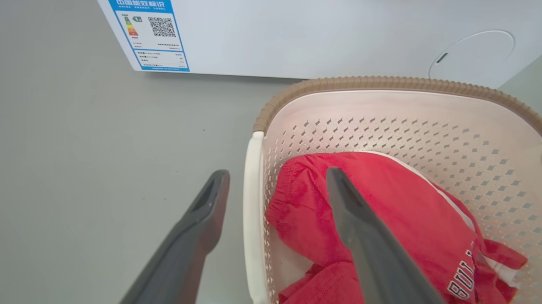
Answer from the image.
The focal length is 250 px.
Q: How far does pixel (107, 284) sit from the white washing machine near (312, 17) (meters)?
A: 0.395
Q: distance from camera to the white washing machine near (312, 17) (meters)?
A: 0.300
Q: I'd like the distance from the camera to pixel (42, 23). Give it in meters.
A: 0.455
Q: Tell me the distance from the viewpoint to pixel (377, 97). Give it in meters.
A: 0.253
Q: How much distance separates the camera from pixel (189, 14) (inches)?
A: 12.0
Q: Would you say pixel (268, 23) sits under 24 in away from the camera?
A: Yes.
